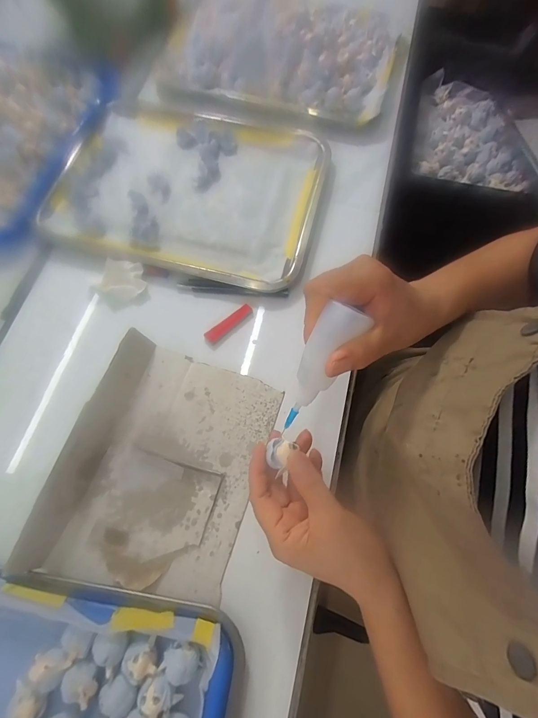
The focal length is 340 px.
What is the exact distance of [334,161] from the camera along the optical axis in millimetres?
474

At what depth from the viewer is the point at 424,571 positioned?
22.4 centimetres

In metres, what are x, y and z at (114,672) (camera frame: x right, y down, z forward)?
(-0.124, 0.252, 0.270)

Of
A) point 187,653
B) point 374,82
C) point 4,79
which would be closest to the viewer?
point 187,653

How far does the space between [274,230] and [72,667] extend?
0.48 metres

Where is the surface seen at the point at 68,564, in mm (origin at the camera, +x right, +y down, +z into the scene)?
(-182, 187, 305)

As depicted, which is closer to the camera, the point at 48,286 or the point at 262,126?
the point at 48,286

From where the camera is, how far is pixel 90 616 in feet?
0.91

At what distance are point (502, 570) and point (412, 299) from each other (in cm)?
17.7

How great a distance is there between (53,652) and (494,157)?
86.6 centimetres

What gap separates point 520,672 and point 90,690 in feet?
1.00

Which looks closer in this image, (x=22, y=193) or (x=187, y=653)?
(x=187, y=653)

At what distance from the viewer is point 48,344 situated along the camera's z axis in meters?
0.39

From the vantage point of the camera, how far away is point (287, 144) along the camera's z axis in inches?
19.00

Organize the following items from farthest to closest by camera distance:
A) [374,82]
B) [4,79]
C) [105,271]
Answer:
[374,82] > [4,79] > [105,271]

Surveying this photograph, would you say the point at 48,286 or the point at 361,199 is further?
the point at 361,199

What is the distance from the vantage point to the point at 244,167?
1.573ft

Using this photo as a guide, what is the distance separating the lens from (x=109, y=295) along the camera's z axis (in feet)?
1.32

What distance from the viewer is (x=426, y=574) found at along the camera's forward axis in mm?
222

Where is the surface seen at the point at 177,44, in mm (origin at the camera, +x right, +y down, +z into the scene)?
(-145, -499, 532)

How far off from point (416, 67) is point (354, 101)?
21.7cm

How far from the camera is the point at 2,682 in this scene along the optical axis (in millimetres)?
273

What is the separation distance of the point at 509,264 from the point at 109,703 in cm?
50.2
